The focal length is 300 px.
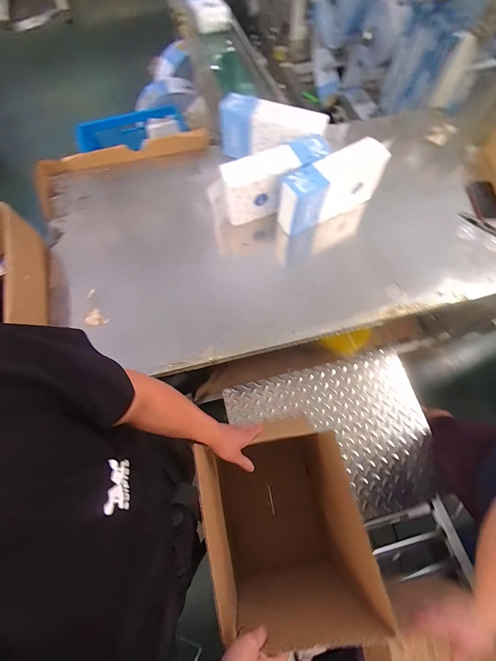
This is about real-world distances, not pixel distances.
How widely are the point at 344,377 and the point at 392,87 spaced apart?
1.746 metres

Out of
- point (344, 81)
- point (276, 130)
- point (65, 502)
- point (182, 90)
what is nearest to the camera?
point (65, 502)

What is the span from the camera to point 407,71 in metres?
1.559

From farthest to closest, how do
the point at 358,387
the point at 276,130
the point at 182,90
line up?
the point at 182,90 > the point at 358,387 > the point at 276,130

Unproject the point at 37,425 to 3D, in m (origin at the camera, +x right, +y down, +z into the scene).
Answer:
(-0.147, 0.067, 0.209)

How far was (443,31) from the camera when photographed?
132.0 cm

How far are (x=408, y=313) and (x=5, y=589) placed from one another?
896mm

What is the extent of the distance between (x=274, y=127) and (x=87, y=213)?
0.658 meters

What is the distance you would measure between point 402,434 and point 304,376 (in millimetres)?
366

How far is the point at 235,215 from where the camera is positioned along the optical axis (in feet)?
2.931

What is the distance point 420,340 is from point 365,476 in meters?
0.747

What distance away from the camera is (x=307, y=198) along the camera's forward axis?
0.803m

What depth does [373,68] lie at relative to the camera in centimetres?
194.1

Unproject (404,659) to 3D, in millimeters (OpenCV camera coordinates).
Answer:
(286, 602, 547)

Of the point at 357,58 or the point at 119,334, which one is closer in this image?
the point at 119,334

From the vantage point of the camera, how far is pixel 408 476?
938 mm

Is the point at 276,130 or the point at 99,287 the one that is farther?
the point at 276,130

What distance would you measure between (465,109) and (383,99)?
1.833ft

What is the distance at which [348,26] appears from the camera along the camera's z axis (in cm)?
185.3

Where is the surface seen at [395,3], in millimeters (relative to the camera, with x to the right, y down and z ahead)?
(802, -1773, 1617)

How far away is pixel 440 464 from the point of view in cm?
91.0

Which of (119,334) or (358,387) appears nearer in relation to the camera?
(119,334)

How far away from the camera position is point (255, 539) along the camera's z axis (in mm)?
888
